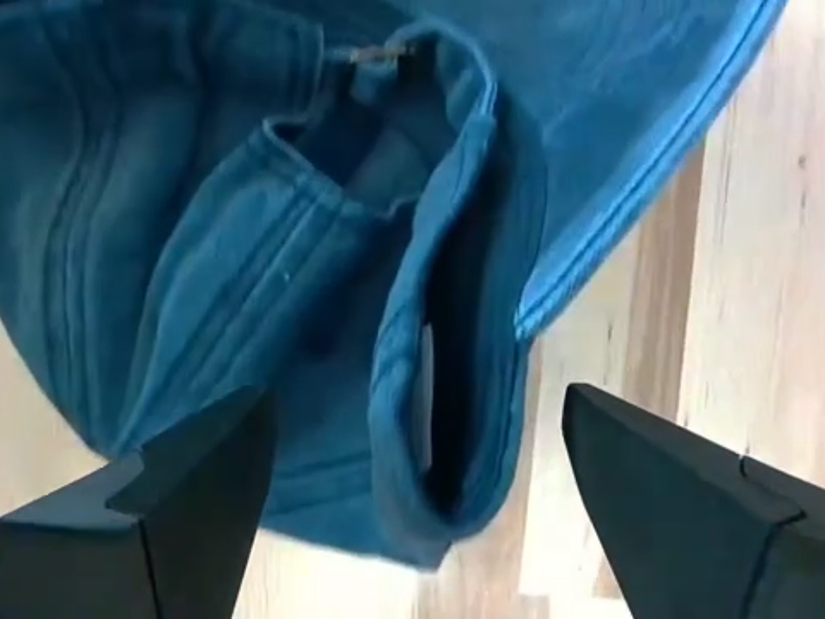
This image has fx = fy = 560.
Looking through the wrist camera, the vertical separation between the gripper's forward line and the blue hat at pixel x=299, y=195 is 35 millimetres up.
In this image, the blue hat at pixel x=299, y=195 sits on the gripper's left.
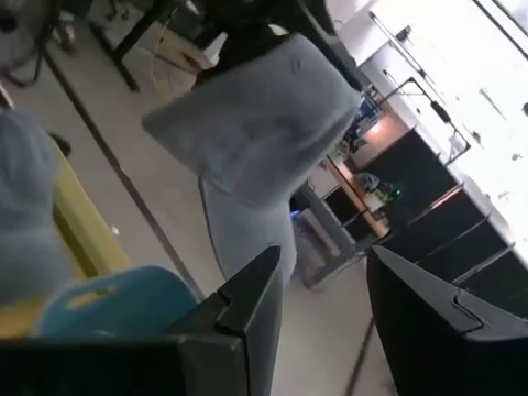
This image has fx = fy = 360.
Looking through the wrist camera, the vertical separation between the gripper's forward line and the hat at pixel x=6, y=264 is 124 millimetres down.
In this image, the hat at pixel x=6, y=264 sits on the gripper's left.
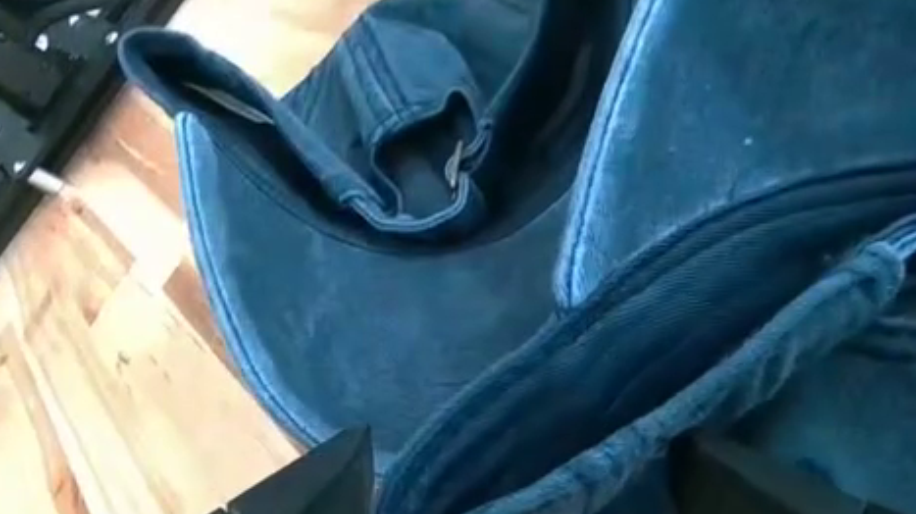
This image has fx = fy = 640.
Looking through the wrist camera, the vertical separation between the gripper's forward line and the denim hat at pixel x=458, y=165 is 38 millimetres up.
In this image, the denim hat at pixel x=458, y=165 sits on the gripper's left.
